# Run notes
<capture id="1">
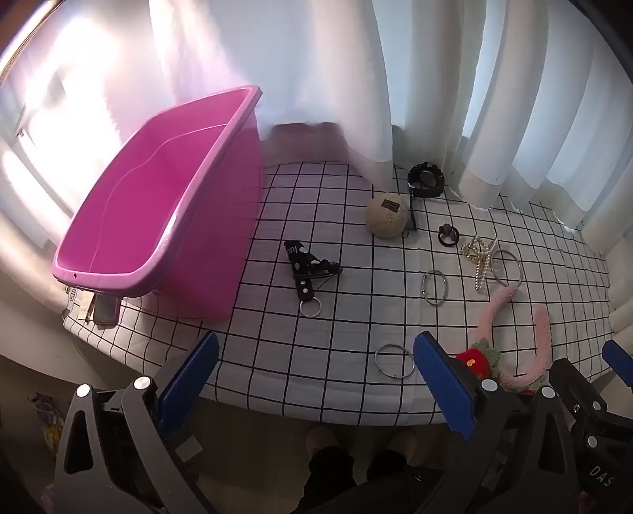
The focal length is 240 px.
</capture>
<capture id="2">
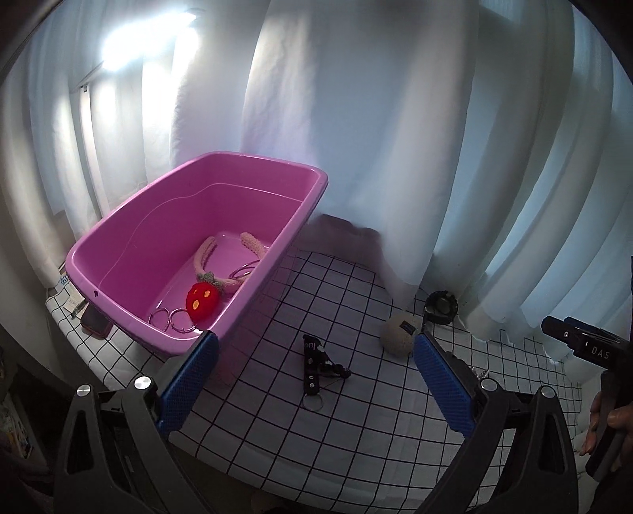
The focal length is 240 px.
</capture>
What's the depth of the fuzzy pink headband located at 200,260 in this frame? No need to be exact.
41 cm
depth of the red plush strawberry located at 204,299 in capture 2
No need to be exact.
34 cm
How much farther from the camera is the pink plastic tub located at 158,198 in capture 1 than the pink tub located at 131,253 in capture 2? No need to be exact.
11 cm
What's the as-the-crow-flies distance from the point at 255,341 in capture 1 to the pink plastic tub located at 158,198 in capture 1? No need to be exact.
33 cm
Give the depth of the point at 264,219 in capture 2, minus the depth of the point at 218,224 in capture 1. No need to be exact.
21 cm
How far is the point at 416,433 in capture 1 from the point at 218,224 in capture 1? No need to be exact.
108 cm
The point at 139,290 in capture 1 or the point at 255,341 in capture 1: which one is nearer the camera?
the point at 139,290 in capture 1
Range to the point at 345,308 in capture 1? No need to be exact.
31 cm
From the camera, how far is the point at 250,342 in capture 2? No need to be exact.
30 cm
